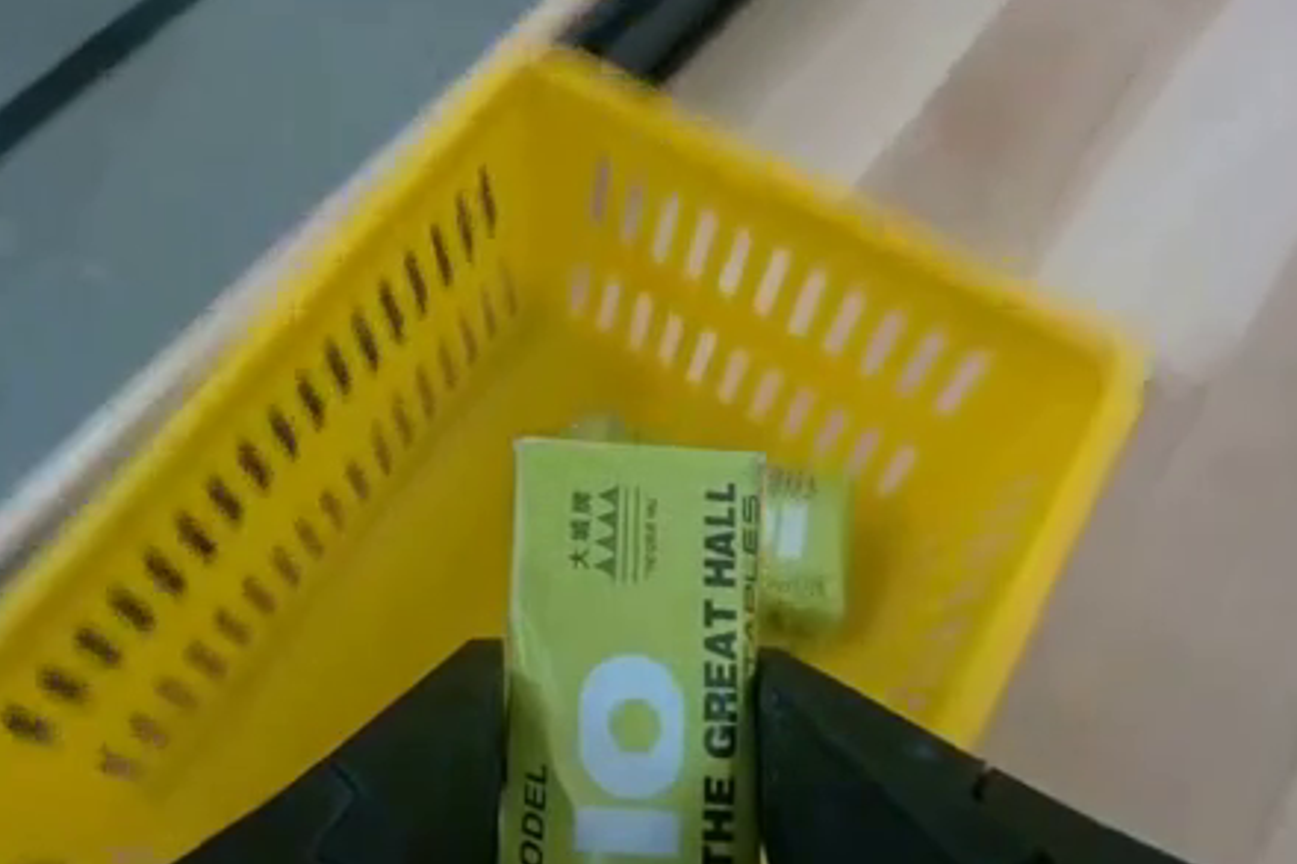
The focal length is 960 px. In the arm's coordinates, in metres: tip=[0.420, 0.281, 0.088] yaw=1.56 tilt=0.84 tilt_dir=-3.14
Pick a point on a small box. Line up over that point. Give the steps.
Small box: pixel (632, 688)
Spot straight below the gripper: (627, 686)
Error right in the picture ≈ 0.000 m
Error up in the picture ≈ -0.004 m
Picture right, in the arm's axes = (cos(yaw), sin(yaw)) = (cos(1.56), sin(1.56)) = (0.011, 1.000)
Picture up, in the arm's axes = (-sin(yaw), cos(yaw)) = (-1.000, 0.011)
Move = error right · picture right + error up · picture up = 0.000 · (0.011, 1.000) + (-0.004) · (-1.000, 0.011) = (0.004, 0.000) m
Goal = tip + move = (0.420, 0.281) + (0.004, 0.000) = (0.424, 0.281) m
Length of the move = √(0.004² + 0.000²) = 0.004 m
Lined up to begin with (within 0.02 m)? 0.004 < 0.02, so yes
